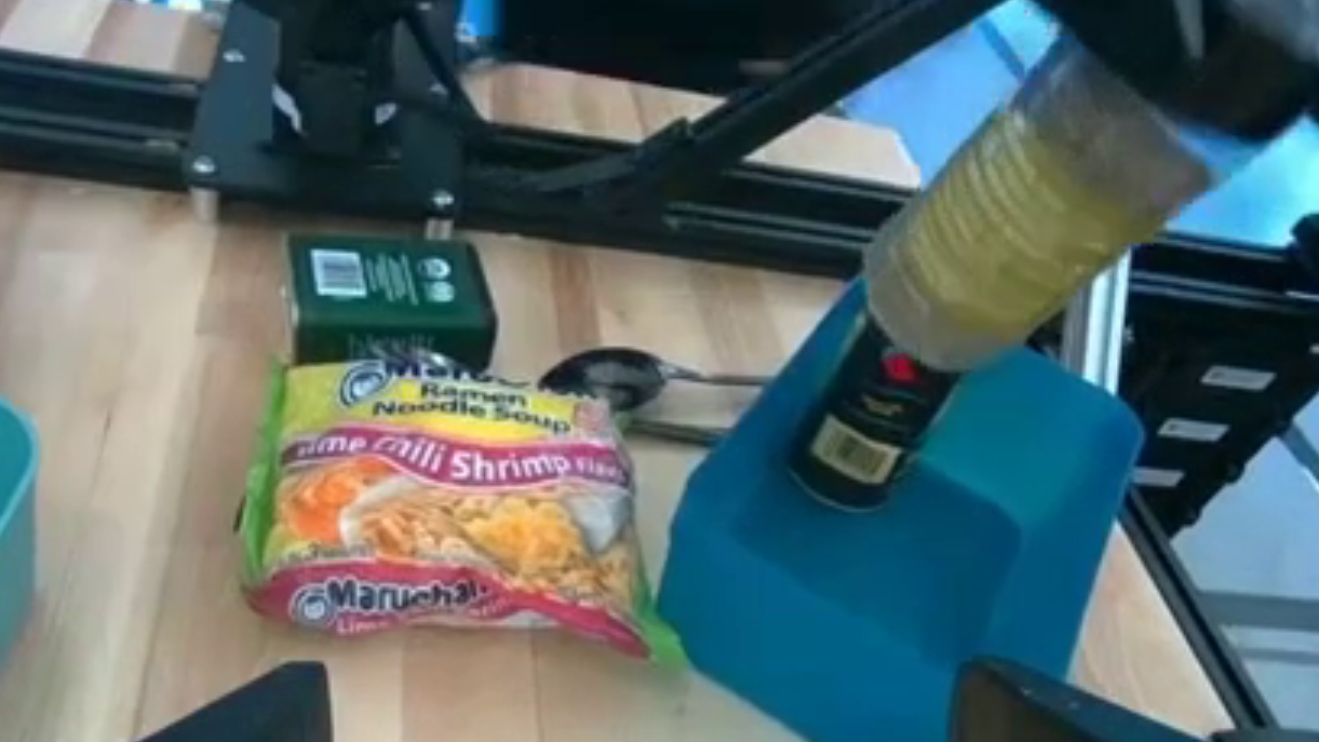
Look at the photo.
Compared with panning right, does panning the camera left carry more or less chance of the yellow-and-red ramen packet located at x=458, y=497 blocking the middle of the view? more
Reading the photo right to left like a line of Arabic text, do you come to the yellow-and-red ramen packet located at x=458, y=497 before or after the photo's centre? after
